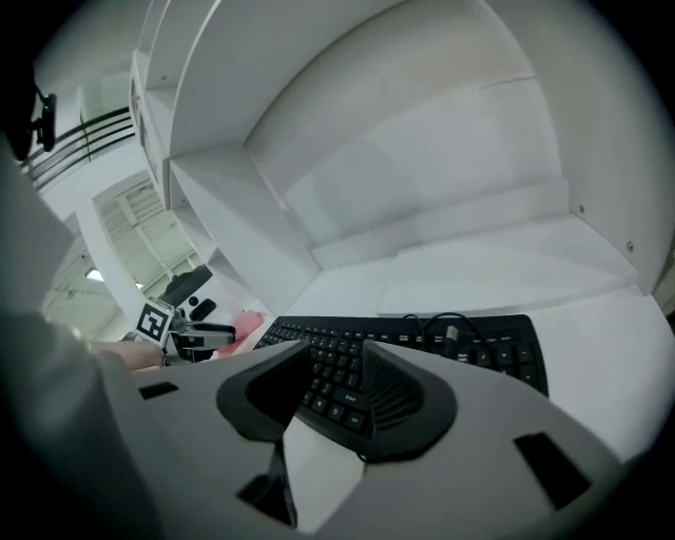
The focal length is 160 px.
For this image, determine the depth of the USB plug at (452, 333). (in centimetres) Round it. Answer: 13
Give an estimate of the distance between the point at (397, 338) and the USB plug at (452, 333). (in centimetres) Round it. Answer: 6
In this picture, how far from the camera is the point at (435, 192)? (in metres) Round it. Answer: 0.28
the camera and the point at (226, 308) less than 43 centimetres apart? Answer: no
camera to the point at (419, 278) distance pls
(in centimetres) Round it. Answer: 26
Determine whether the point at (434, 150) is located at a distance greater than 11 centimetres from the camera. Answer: yes
